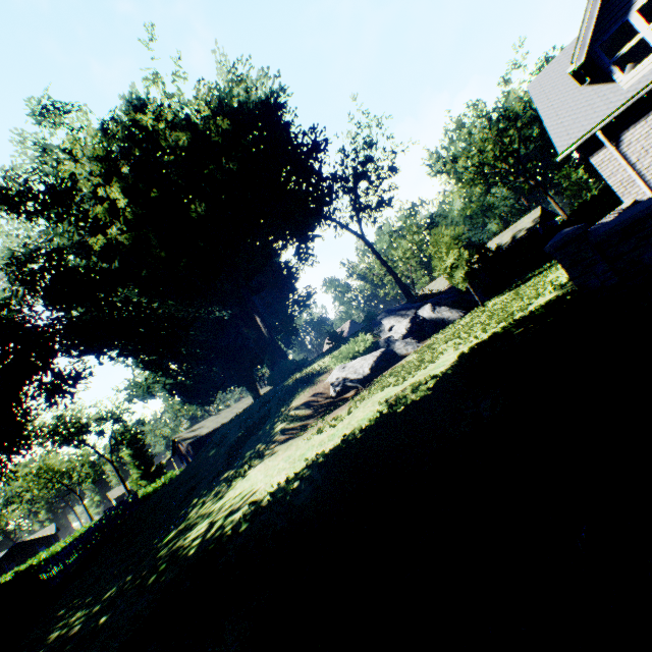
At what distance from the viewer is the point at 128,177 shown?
74.9 ft

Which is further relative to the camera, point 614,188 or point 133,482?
point 133,482

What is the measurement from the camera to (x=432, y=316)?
20109 mm

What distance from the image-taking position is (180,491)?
59.8ft

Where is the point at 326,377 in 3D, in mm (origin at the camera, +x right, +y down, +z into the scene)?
(27, 2703, 17125)

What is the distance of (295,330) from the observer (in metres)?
52.2

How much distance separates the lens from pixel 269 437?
41.4 feet

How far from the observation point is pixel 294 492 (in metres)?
5.57

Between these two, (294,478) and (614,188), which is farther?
(614,188)

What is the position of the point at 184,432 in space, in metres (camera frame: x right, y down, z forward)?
(-21.95, 16.56, 50.72)

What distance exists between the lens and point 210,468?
17391 millimetres

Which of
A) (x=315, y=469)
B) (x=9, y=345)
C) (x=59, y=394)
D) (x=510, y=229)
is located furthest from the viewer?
(x=510, y=229)

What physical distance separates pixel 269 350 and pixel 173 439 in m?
29.4

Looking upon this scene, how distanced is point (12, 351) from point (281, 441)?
27327 mm

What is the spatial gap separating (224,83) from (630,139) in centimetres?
3053

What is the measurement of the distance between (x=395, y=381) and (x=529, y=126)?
52.8 meters

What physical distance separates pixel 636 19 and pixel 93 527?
1358 inches

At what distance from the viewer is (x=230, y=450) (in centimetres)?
1639

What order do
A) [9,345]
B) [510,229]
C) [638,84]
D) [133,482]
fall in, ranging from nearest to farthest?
[638,84] < [9,345] < [510,229] < [133,482]

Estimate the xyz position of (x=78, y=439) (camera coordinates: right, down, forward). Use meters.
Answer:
(-35.50, 16.32, 46.84)

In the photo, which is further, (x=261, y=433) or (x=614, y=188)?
(x=261, y=433)

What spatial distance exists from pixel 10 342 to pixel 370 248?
30866mm

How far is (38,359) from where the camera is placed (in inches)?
1069
